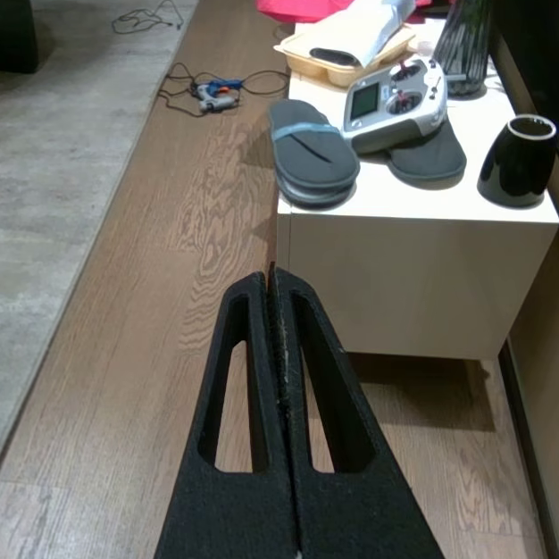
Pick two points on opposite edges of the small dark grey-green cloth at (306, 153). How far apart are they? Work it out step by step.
True size ~ 11.2 cm
Edges: (274, 157), (350, 148)
Size in the image = sqrt((350 - 274)**2 + (157 - 148)**2) = 77 px
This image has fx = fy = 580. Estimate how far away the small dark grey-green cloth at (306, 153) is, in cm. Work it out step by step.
Depth = focal length * true size / size in the image = 580 * 11.2 / 77 = 84.4 cm
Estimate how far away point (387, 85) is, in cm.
90.9
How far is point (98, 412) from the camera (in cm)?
108.1
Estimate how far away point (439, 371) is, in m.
1.10
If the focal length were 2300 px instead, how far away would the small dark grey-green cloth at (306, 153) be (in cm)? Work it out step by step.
Depth = focal length * true size / size in the image = 2300 * 11.2 / 77 = 334.5 cm
